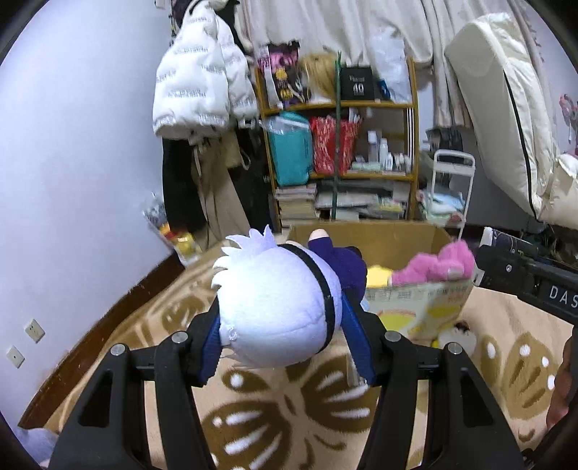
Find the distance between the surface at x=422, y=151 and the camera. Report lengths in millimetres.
about 821 millimetres
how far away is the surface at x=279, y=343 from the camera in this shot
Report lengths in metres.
about 0.086 metres
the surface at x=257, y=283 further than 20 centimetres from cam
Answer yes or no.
no
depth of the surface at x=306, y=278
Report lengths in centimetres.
about 9.6 centimetres
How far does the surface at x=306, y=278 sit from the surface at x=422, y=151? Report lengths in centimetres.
about 102.8 centimetres
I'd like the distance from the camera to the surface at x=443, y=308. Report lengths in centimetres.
about 20.7 centimetres
